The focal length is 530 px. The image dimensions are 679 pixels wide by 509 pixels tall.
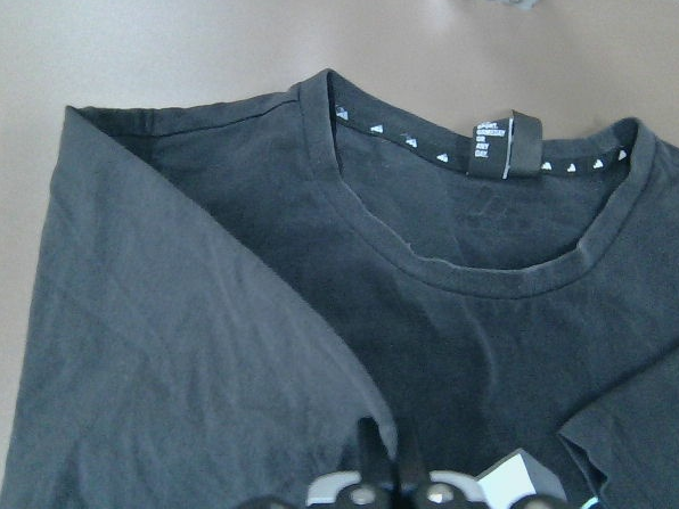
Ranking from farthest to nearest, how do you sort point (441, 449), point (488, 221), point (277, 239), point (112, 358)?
1. point (488, 221)
2. point (277, 239)
3. point (441, 449)
4. point (112, 358)

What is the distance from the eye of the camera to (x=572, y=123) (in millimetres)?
345

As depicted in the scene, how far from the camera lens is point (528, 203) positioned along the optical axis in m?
0.31

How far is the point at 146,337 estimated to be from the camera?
0.746 ft

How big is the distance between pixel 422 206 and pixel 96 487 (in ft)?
0.68

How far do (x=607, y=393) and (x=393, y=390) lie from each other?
4.28 inches

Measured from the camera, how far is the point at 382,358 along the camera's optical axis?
0.866 feet

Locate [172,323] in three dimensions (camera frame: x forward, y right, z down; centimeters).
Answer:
(22.6, -7.1, 3.0)

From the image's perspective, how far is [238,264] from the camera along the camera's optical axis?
0.22 meters

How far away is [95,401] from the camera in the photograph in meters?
0.22

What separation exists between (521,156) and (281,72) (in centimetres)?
14.9

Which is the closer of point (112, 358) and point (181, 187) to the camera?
point (112, 358)

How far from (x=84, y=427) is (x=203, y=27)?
0.758ft

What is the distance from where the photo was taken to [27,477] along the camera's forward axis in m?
0.21

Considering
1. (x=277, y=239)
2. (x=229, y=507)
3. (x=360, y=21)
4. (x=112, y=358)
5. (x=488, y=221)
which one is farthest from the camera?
(x=360, y=21)

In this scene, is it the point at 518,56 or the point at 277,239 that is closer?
the point at 277,239

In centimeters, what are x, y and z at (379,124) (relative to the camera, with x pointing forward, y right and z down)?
(30.6, 2.3, -7.5)

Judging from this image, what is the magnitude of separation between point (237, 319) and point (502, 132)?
0.18 m

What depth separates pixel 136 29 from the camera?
31.2cm

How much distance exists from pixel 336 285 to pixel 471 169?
10.2cm

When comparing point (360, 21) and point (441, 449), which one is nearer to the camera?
point (441, 449)

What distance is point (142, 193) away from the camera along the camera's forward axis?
0.799 ft

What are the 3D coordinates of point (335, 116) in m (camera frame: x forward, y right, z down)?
(0.304, -0.002, -0.079)
